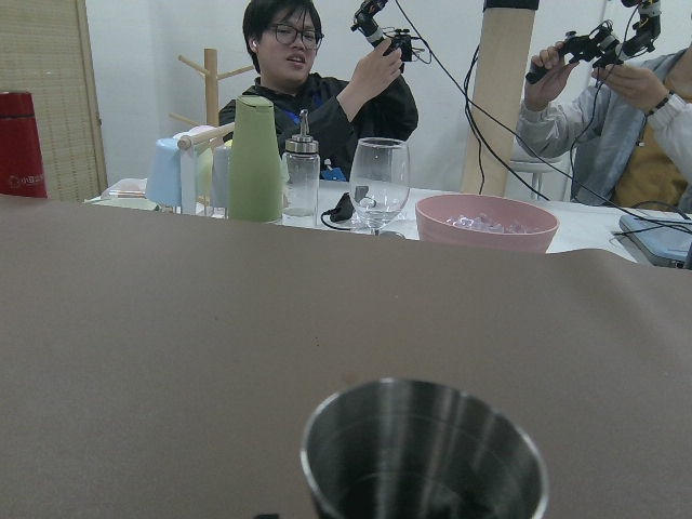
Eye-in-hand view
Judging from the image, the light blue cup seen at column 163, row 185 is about 9.3 cm long.
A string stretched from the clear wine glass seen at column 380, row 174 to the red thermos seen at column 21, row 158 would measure 46.3 cm.
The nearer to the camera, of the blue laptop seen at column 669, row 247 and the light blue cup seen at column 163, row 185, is the light blue cup.
